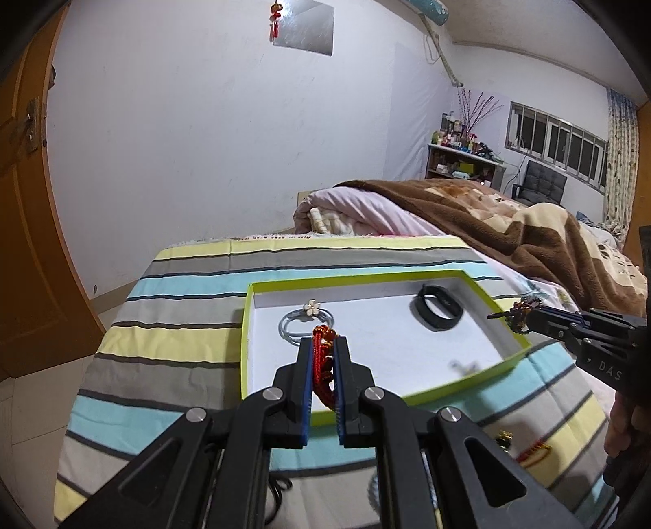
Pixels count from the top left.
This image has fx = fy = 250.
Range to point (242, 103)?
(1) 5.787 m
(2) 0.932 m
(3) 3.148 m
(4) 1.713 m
2
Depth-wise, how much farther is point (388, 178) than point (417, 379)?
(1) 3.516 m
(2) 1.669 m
2
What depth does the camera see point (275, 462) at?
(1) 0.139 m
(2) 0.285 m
1
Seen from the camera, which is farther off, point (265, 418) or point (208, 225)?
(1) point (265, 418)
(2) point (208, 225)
2
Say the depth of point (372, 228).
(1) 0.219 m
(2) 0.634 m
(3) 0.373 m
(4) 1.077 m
2
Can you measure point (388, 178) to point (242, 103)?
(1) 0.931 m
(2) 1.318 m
2
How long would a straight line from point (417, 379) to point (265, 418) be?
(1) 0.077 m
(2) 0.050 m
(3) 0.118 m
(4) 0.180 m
4
